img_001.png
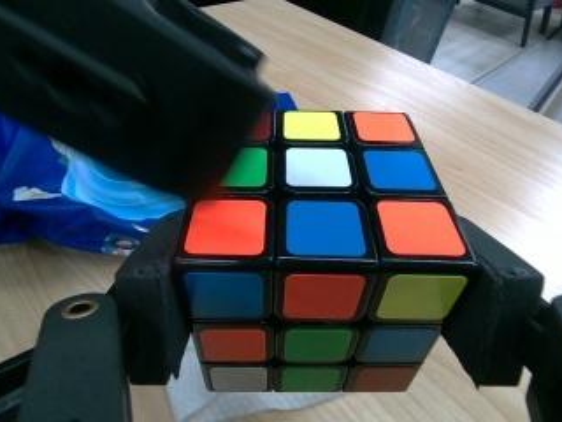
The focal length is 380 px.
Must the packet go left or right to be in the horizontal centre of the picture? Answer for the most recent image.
right

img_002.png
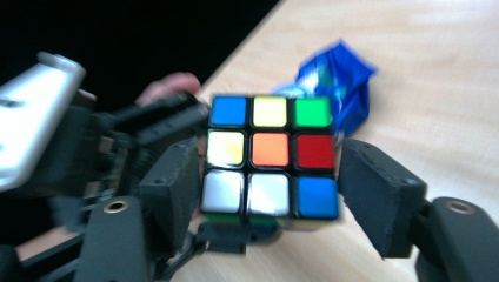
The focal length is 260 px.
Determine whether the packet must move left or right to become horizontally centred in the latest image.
left

